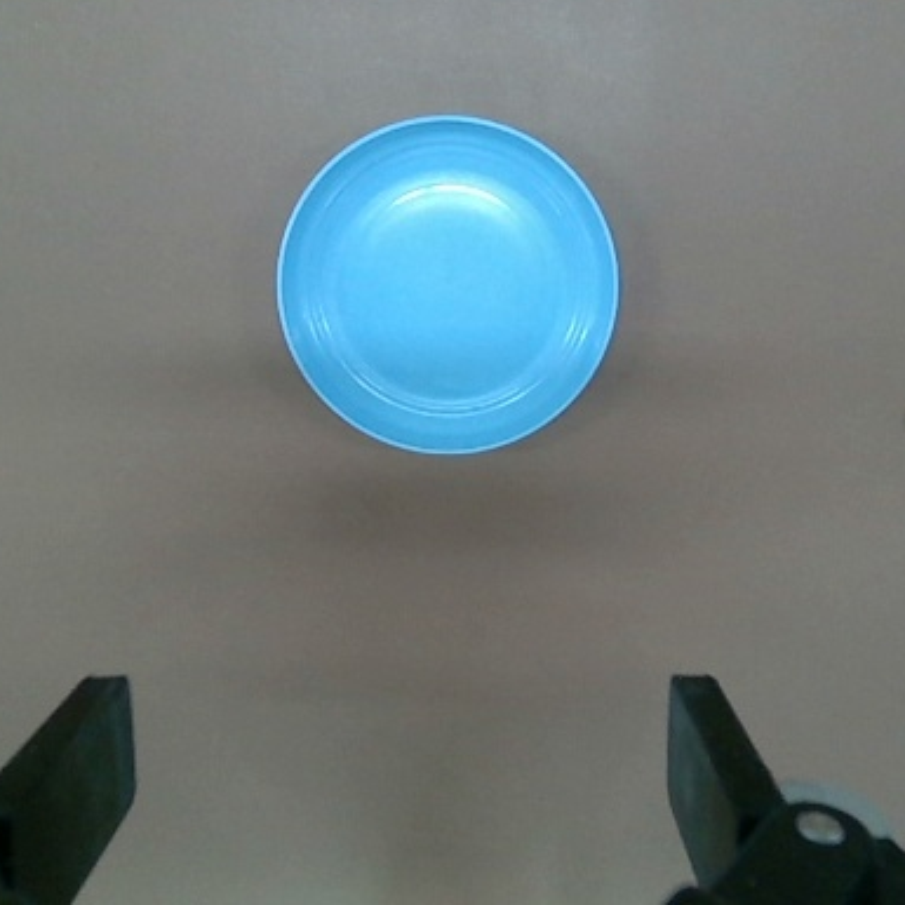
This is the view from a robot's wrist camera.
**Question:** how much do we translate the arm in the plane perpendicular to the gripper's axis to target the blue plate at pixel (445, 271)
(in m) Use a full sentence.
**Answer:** The sideways and vertical offset from the gripper's axis to the blue plate at pixel (445, 271) is 0.000 m to the right and 0.076 m up.

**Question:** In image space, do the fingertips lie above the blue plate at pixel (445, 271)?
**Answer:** No.

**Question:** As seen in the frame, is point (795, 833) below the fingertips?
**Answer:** Yes.

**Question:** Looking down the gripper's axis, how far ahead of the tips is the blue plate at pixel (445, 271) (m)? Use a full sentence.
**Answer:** The axial distance from the jaws to the blue plate at pixel (445, 271) is 0.386 m.

